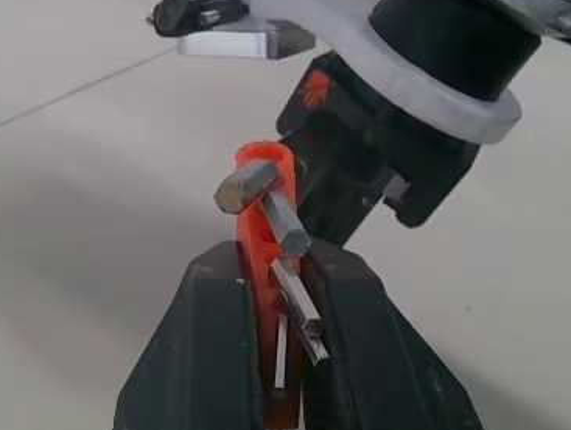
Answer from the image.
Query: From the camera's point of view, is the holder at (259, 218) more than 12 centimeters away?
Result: No.
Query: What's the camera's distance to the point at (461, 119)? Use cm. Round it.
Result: Roughly 17 centimeters.
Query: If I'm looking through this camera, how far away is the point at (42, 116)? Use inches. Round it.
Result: Roughly 12 inches.
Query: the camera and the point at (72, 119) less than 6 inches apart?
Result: No.
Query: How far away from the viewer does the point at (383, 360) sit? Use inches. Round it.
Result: Roughly 3 inches.
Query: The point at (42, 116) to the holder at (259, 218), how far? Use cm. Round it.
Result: Roughly 26 centimeters.
